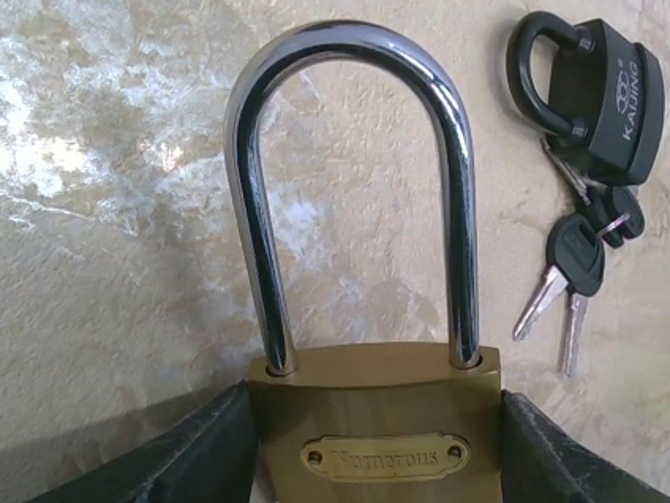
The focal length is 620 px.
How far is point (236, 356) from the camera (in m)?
0.150
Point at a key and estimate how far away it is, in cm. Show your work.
Position in the image: (607, 204)
Edge pixels: (598, 189), (632, 238)
Size in the image = sqrt((632 - 598)^2 + (238 - 189)^2) = 60 px
Real size: about 2.7 cm
Distance = focal length * real size / size in the image = 620 * 2.7 / 60 = 27.9 cm
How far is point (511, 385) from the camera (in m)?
0.243
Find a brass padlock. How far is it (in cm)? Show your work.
Position in the image: (378, 431)
Edge pixels: (252, 285), (477, 263)
Size in the image = sqrt((477 - 252)^2 + (285 - 263)^2) = 226 px
Real size: about 4.5 cm
Distance = focal length * real size / size in the image = 620 * 4.5 / 226 = 12.3 cm
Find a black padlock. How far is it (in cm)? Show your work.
Position in the image: (602, 114)
Edge pixels: (551, 150), (622, 37)
Size in the image = sqrt((622 - 551)^2 + (150 - 37)^2) = 133 px
Real size: about 5.2 cm
Distance = focal length * real size / size in the image = 620 * 5.2 / 133 = 24.2 cm
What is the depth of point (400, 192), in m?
0.189
